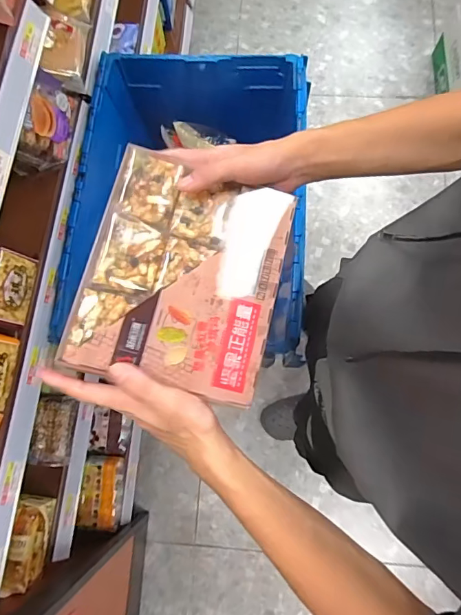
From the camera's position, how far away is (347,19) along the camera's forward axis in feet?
5.943

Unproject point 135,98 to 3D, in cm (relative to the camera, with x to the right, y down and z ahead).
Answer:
(-20.7, -46.0, 94.3)

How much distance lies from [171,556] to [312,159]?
52.01 inches

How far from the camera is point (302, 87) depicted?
2.674 feet

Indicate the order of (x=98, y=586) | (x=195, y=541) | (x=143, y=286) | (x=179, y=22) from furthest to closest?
(x=179, y=22)
(x=195, y=541)
(x=98, y=586)
(x=143, y=286)

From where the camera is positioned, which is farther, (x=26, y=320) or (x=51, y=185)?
(x=51, y=185)

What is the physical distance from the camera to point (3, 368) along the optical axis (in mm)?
699

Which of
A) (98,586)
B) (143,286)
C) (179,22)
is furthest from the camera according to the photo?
(179,22)

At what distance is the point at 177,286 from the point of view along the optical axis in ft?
1.301

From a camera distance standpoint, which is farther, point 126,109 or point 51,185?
point 126,109

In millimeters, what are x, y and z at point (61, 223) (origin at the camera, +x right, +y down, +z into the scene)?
(-311, -156, 806)

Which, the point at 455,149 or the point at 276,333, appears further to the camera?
the point at 276,333

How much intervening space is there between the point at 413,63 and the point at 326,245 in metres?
0.925

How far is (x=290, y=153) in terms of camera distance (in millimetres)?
415

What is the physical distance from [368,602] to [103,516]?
0.985 m

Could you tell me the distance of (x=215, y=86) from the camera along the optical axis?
0.917m

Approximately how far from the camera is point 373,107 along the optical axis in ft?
5.802

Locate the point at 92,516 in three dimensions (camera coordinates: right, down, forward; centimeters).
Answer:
(-35.2, 52.8, 116.6)

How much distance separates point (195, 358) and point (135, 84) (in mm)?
755

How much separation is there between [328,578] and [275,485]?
0.077 metres

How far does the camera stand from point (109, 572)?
1240mm

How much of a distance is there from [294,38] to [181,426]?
190.6cm

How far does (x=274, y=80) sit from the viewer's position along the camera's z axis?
0.903m
